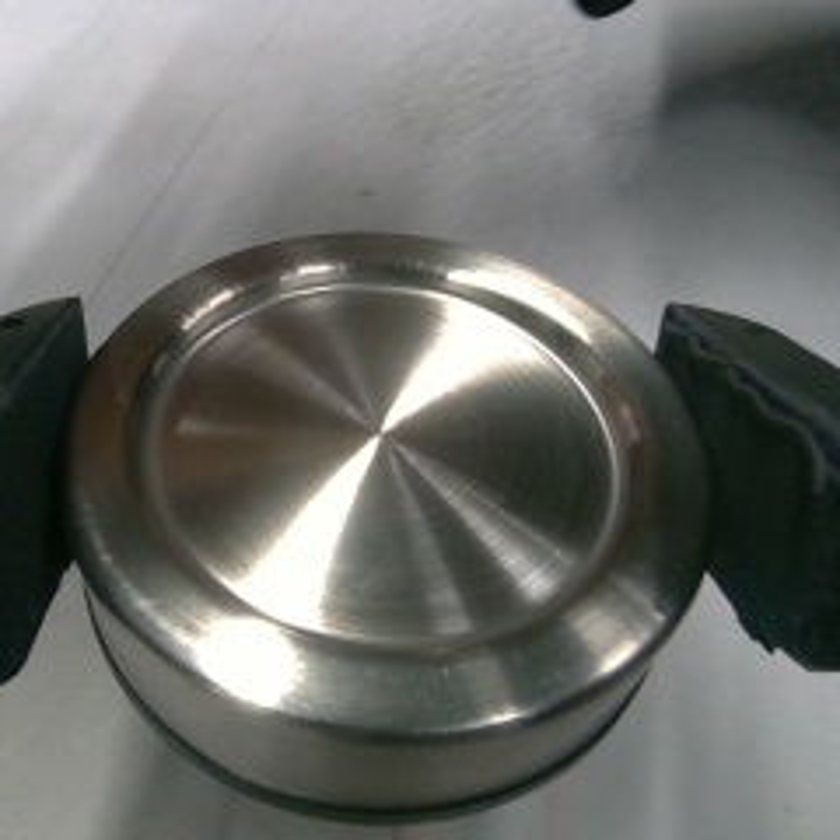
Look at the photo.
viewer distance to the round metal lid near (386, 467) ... 8.3 cm
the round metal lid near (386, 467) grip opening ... 6.8 cm
